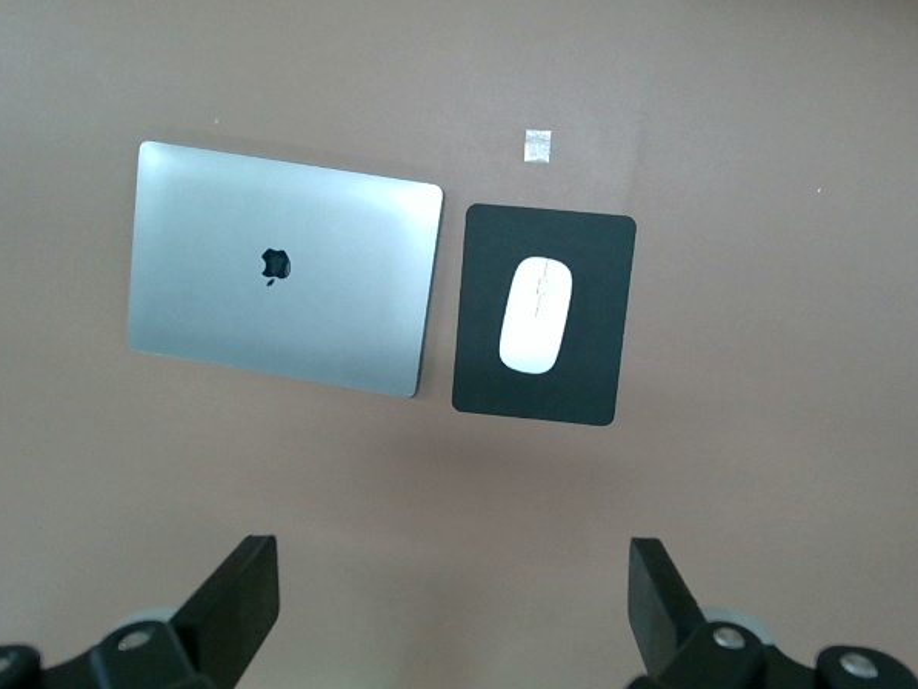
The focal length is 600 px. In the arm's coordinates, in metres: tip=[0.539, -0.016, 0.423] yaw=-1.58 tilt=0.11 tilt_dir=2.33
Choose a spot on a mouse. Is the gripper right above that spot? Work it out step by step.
Mouse: at (535, 316)
Spot straight below the gripper: (517, 317)
Gap right in the picture ≈ 0.018 m
Gap up in the picture ≈ 0.001 m
Picture right, in the arm's axes = (cos(yaw), sin(yaw)) = (cos(-1.58), sin(-1.58)) = (-0.009, -1.000)
Picture up, in the arm's axes = (-sin(yaw), cos(yaw)) = (1.000, -0.009)
Move = gap right × picture right + gap up × picture up = 0.018 × (-0.009, -1.000) + 0.001 × (1.000, -0.009) = (0.001, -0.018) m
Goal = tip + move = (0.539, -0.016) + (0.001, -0.018) = (0.540, -0.034) m
Length of the move = √(0.001² + (-0.018)²) = 0.018 m
Lined up (within 0.02 m)? 0.018 < 0.02, so yes
